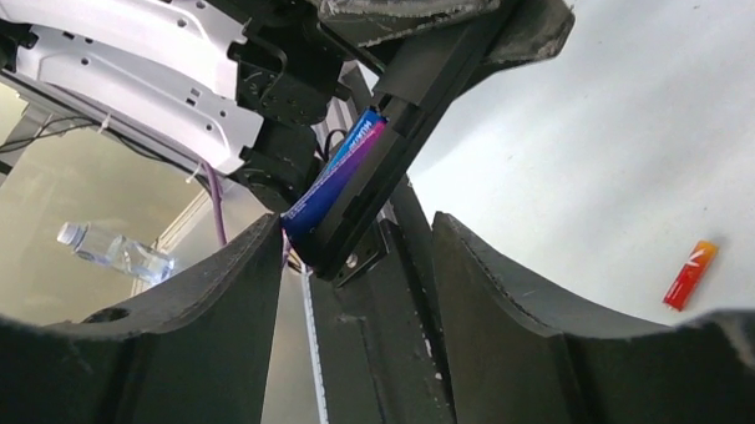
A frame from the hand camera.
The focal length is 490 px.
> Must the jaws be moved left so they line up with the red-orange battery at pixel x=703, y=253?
no
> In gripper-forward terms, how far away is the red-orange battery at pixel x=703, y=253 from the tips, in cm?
about 5.3 centimetres
